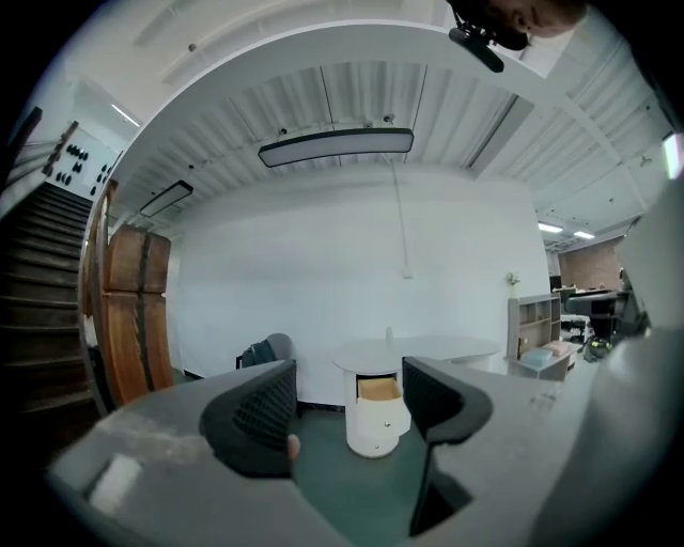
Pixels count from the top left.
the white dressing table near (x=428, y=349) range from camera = 994 mm
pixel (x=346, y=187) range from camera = 1527 mm
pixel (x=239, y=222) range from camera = 1647 mm
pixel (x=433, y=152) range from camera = 1297 mm
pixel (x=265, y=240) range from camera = 1569 mm
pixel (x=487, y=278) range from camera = 1271 mm
